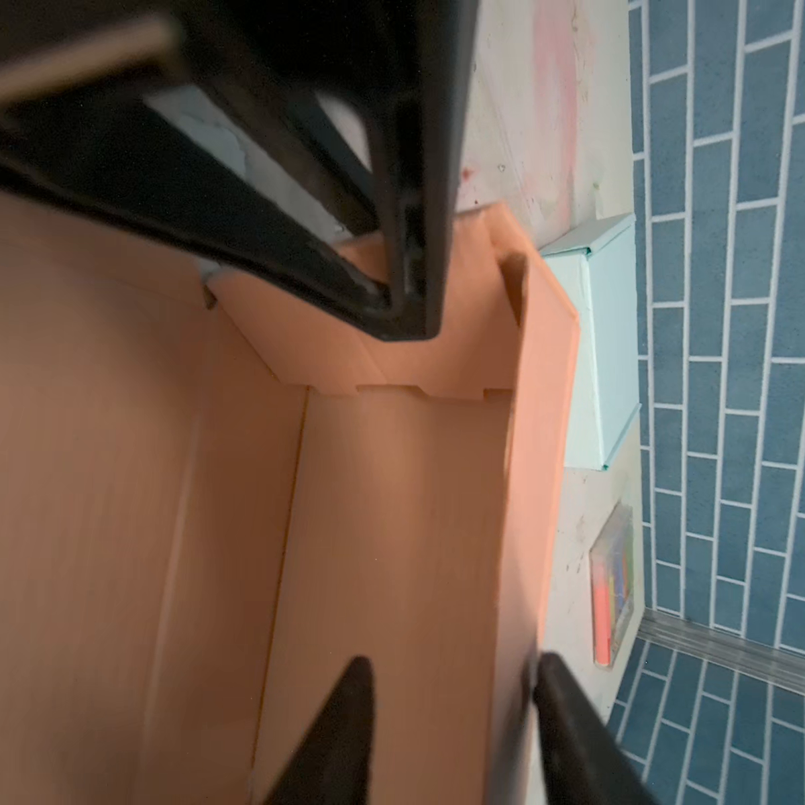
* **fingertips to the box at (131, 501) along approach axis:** 4cm
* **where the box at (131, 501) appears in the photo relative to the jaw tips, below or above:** Above
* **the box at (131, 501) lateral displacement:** Left by 8cm
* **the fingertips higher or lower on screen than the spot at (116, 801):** Higher
